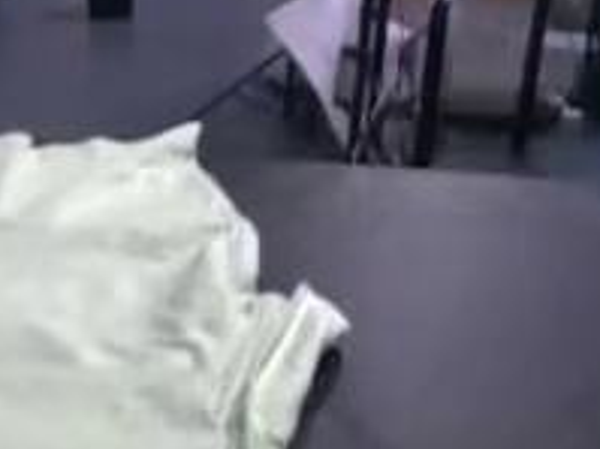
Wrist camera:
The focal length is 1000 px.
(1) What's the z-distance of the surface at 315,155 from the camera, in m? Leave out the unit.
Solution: 3.23
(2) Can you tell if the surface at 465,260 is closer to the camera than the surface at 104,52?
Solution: yes
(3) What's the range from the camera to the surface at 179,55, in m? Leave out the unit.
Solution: 4.47
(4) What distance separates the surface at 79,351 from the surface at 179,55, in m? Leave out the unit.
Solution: 4.22
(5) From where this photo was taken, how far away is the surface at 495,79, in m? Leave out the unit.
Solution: 4.03
